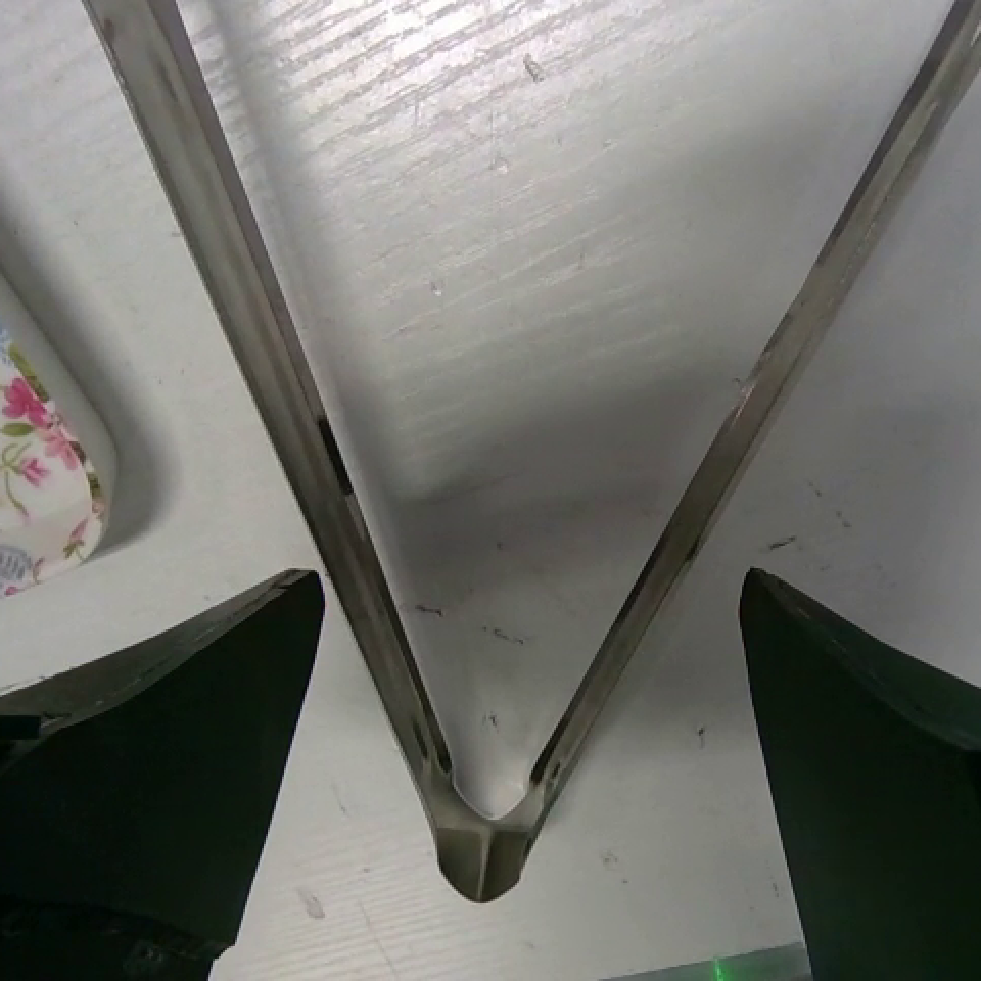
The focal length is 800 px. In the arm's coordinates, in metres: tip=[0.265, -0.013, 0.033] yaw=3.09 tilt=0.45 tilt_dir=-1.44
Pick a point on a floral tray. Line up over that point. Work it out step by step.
Floral tray: pixel (11, 454)
Where the gripper would land: (543, 532)
Offset right in the picture: about -0.114 m
Offset up in the picture: about 0.016 m
Picture right, in the arm's axes = (cos(yaw), sin(yaw)) = (cos(3.09), sin(3.09)) = (-0.999, 0.052)
Picture up, in the arm's axes = (-sin(yaw), cos(yaw)) = (-0.052, -0.999)
Move = offset right * picture right + offset up * picture up = -0.114 * (-0.999, 0.052) + 0.016 * (-0.052, -0.999) = (0.113, -0.022) m
Target = tip + move = (0.265, -0.013) + (0.113, -0.022) = (0.378, -0.035) m
Distance to move = sqrt(0.113^2 + (-0.022)^2) = 0.115 m
Lined up before moving (within 0.02 m)? 0.115 >= 0.02, so no
